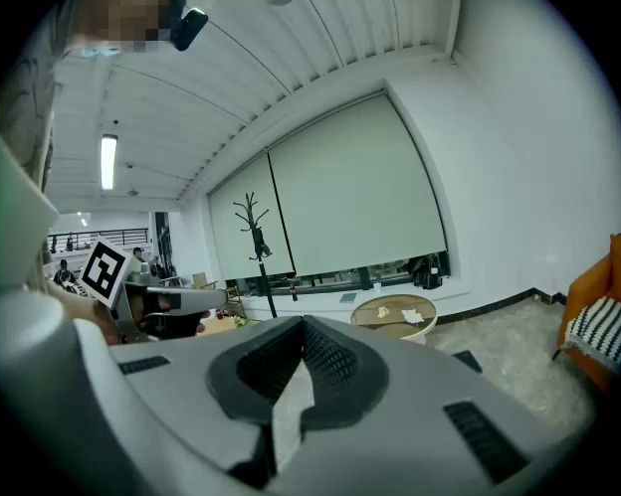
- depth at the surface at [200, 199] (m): 2.6
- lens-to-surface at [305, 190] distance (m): 1.8
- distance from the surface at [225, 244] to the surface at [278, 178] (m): 1.6
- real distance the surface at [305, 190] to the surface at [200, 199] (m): 2.4
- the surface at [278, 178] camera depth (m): 1.9
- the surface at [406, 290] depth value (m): 1.3
